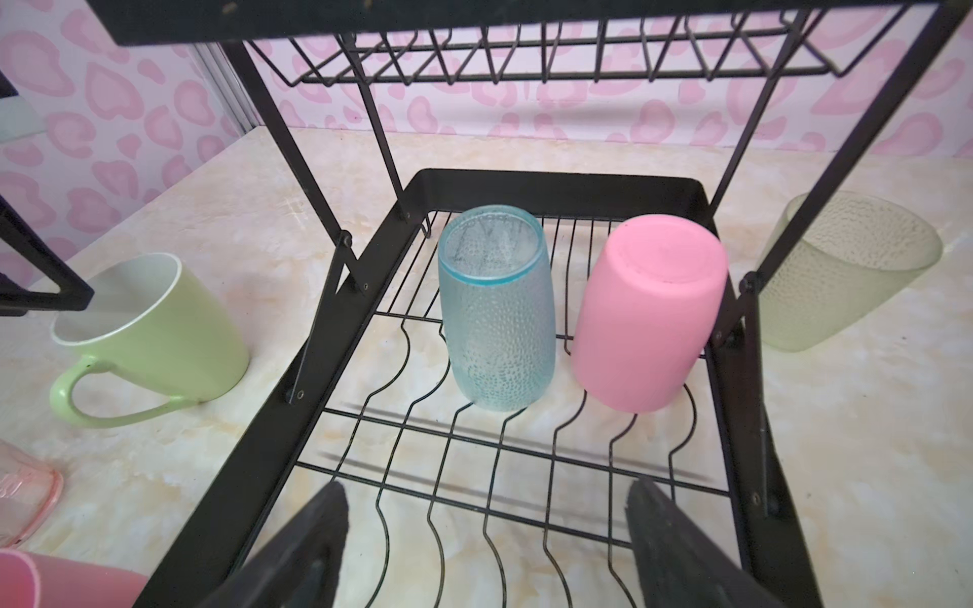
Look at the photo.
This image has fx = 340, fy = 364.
Prompt: In a horizontally mirrored copy of this shot, the pink tumbler at <647, 320> sits on which side of the teal tumbler at <494, 310>, right or left?
Response: left

Prompt: In this photo, which way should my eyes move to go from the pink tumbler at <647, 320> to the teal tumbler at <494, 310>, right or left?
Response: left

